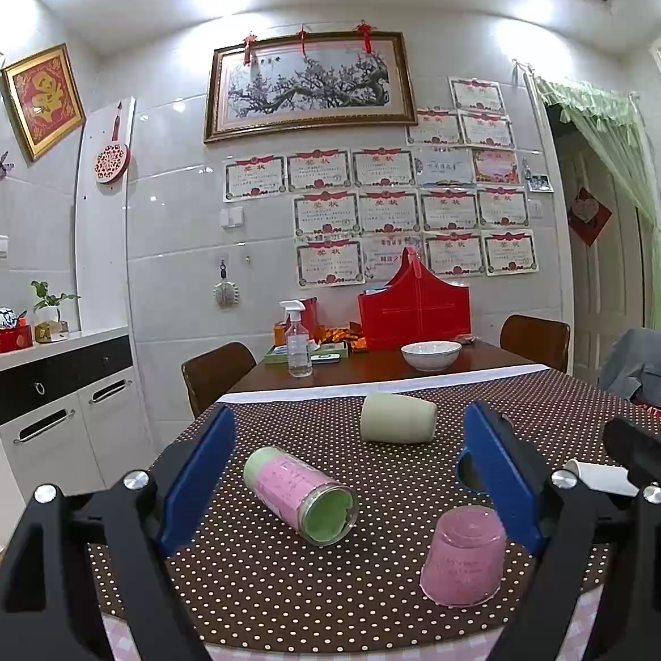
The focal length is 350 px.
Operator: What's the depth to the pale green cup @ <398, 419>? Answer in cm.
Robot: About 49.0 centimeters.
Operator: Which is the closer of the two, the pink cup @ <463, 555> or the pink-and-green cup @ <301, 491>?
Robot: The pink cup, it seems.
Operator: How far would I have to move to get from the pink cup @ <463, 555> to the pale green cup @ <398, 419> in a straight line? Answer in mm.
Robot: That's roughly 296 millimeters.
